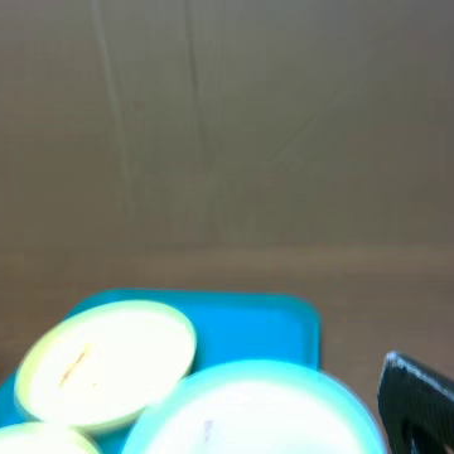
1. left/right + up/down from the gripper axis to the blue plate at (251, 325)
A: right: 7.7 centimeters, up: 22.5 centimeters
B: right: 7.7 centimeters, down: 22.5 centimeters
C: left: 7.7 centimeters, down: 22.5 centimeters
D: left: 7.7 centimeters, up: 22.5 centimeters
B
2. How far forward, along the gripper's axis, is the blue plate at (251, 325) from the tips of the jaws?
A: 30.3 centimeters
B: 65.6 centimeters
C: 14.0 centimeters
A
